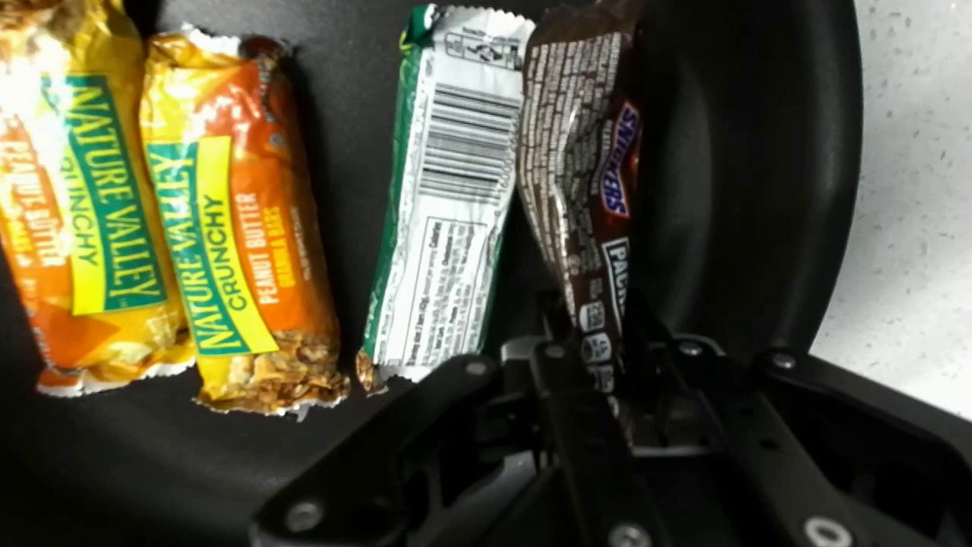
How much does the wrapper @ (221,135) measure along its longest side? Tell me briefly.
11.9 cm, roughly.
